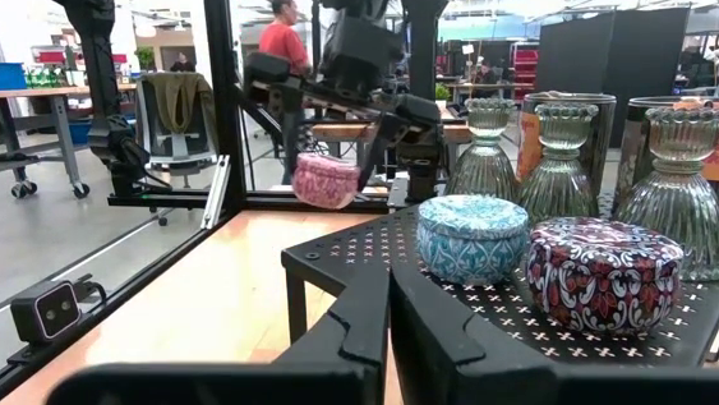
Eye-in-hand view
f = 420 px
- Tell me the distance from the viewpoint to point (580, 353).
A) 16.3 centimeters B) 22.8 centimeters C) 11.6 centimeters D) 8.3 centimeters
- A)
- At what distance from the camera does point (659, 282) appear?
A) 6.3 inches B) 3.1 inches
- A)
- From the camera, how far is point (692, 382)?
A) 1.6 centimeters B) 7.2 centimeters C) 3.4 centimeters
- C)
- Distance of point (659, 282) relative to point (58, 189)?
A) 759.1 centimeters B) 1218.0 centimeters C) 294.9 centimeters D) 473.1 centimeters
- D)
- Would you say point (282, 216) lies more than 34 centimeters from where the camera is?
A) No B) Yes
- B)
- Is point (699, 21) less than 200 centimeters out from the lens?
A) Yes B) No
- B)
